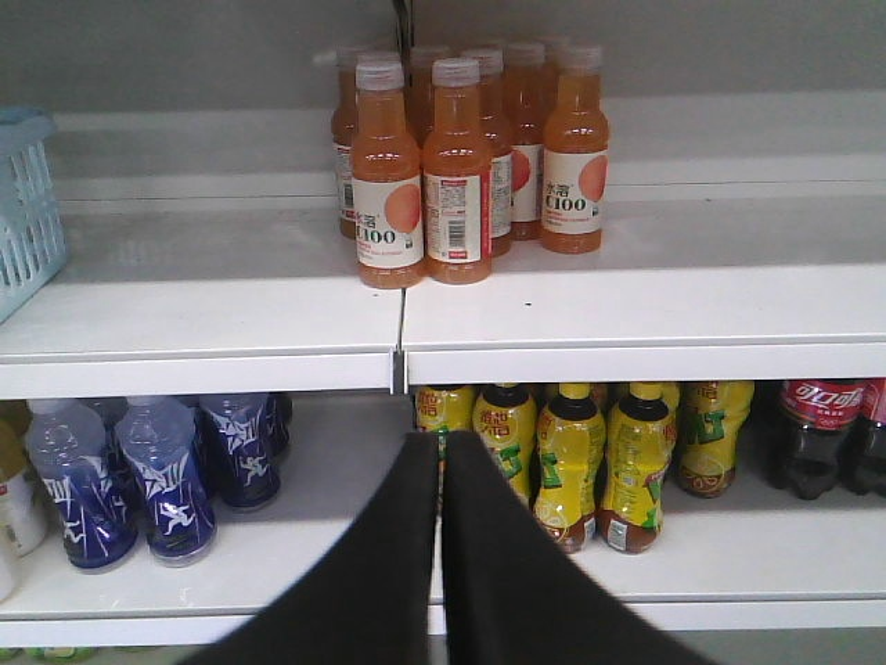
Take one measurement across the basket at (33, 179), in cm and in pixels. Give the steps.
Physical size ~ 17.2 cm
Edges: (33, 108), (33, 294)
Size in pixels = 294 - 108 = 186 px
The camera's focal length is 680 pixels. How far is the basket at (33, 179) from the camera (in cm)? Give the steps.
Distance = focal length * physical size / size in pixels = 680 * 17.2 / 186 = 62.9 cm
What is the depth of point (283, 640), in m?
0.060
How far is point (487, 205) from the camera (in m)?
0.626
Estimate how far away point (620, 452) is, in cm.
67.9
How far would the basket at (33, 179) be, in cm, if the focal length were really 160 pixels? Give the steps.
Distance = focal length * physical size / size in pixels = 160 * 17.2 / 186 = 14.8 cm
